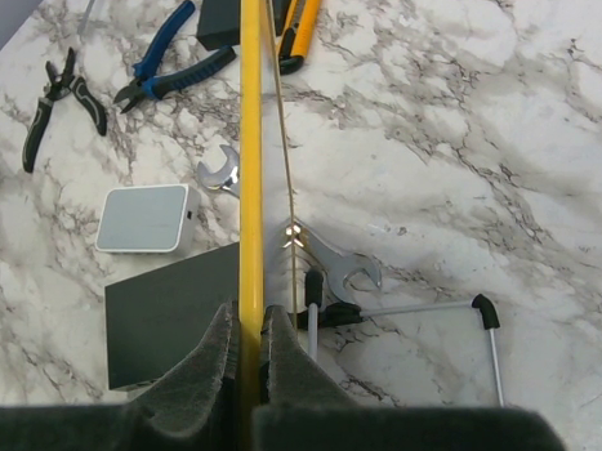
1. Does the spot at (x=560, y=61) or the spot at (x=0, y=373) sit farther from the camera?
The spot at (x=0, y=373)
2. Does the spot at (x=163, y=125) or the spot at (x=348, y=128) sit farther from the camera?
The spot at (x=163, y=125)
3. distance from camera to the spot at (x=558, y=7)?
438 mm
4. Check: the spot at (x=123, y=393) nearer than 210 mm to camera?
No
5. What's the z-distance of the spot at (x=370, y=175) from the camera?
445 mm
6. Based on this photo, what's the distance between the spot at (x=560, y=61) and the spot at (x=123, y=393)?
476 mm
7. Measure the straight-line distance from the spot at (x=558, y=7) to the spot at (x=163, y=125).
394 mm
